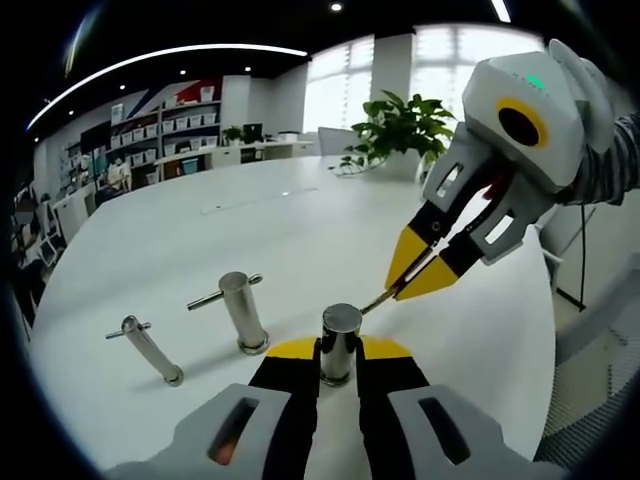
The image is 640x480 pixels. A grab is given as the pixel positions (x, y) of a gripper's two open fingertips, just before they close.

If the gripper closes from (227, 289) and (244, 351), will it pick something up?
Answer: Yes

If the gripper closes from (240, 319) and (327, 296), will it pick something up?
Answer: No

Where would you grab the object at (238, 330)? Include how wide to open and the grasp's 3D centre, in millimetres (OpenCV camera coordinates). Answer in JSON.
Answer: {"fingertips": [[192, 321], [277, 302]], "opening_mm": 66, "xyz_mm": [-69, 48, 132]}

